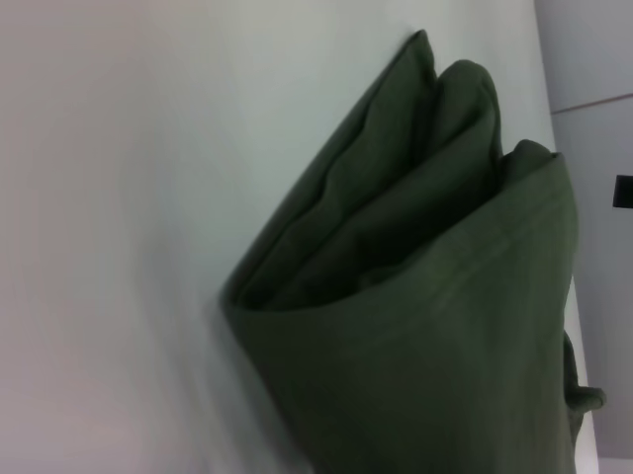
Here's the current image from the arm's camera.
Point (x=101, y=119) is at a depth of sixteen centimetres.
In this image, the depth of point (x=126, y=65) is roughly seventeen centimetres.
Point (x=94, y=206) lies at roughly fifteen centimetres from the camera.
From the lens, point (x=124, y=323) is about sixteen centimetres away.
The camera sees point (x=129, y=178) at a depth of sixteen centimetres.
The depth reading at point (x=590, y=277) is sixty-four centimetres.
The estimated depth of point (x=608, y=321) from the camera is sixty-three centimetres.
